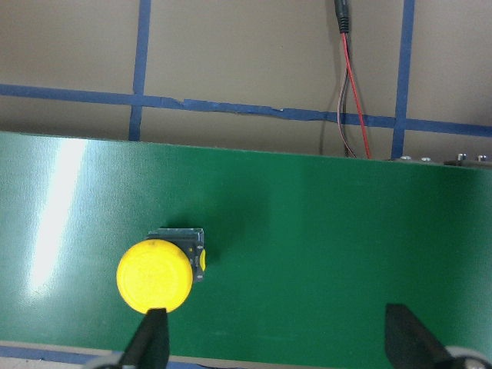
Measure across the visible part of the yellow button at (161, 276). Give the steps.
Real size ≈ 4.0 cm
Edges: (117, 276), (192, 276)
Size in the image = 192 - 117 = 75 px
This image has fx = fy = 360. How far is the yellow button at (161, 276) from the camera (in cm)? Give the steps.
Distance from the camera = focal length * real size / size in the image = 360 * 4.0 / 75 = 19.2 cm
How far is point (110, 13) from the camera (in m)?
0.314
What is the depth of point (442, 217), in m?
0.248
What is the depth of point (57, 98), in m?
0.316
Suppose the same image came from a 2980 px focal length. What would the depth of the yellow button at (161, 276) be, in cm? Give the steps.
Distance from the camera = focal length * real size / size in the image = 2980 * 4.0 / 75 = 158.9 cm
